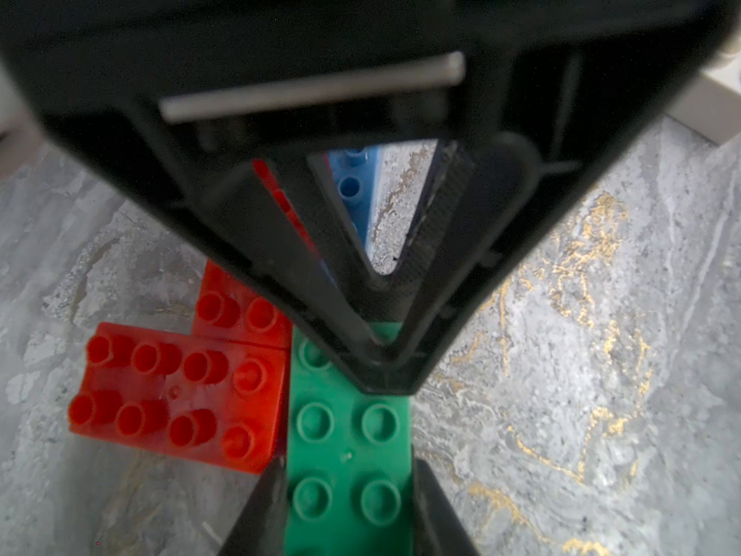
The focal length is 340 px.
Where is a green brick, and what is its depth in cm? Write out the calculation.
Location: (350, 454)
Endpoints: (287, 468), (411, 468)
Size in the image = 411 − 287 = 124 px
Physical size ≈ 3.1 cm
Distance from the camera = focal length × physical size / size in the image = 340 × 3.1 / 124 = 8.5 cm
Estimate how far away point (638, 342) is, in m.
0.12
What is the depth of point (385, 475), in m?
0.08
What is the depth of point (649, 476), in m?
0.11
